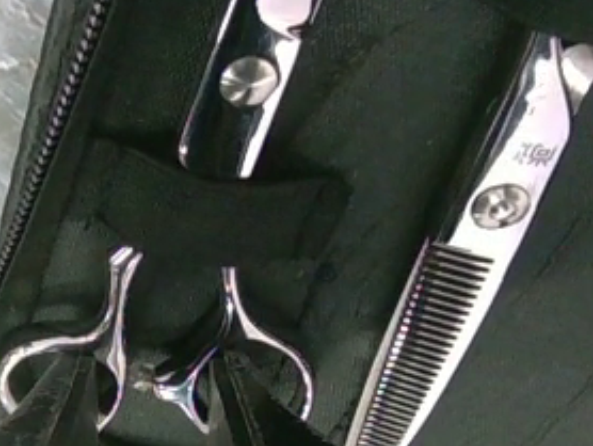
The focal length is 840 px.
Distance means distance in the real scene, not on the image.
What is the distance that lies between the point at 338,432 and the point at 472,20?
0.087 m

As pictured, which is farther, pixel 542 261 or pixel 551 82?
pixel 542 261

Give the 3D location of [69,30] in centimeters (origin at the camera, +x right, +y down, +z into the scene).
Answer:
(-2.9, -2.5, 10.5)

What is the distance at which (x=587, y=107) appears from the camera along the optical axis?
0.396 feet

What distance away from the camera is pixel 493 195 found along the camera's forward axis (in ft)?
0.404

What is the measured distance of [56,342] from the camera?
0.139 metres

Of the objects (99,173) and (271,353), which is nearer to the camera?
(99,173)

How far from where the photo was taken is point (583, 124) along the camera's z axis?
123 mm

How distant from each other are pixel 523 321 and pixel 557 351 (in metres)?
0.010

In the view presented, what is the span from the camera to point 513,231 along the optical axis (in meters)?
0.128

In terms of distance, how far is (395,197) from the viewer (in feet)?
0.421

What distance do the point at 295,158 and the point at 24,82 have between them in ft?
0.131

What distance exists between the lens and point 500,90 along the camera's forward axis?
0.116m

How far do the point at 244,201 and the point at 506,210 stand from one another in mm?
37

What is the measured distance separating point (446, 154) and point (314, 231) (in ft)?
0.072

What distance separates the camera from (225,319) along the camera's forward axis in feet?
0.459

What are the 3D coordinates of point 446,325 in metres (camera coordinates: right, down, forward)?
(0.024, 0.017, 0.141)

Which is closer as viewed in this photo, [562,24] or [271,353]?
[562,24]

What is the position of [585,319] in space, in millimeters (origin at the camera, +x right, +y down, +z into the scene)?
(48, 16, 149)

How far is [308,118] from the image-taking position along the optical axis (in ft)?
0.384
